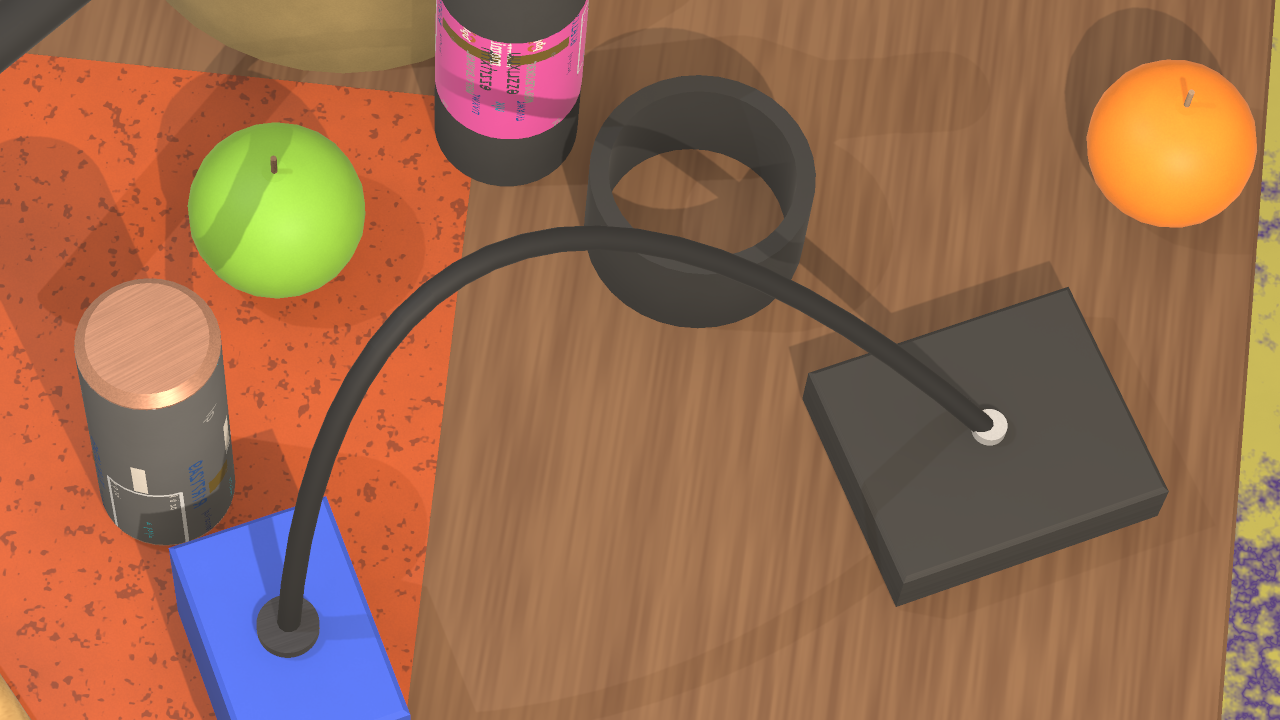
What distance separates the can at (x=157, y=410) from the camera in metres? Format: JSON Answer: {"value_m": 1.31}
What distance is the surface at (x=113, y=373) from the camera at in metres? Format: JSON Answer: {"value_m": 1.31}
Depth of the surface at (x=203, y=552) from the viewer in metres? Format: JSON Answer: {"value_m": 1.35}
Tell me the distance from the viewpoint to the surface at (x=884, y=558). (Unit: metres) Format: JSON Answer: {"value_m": 1.42}
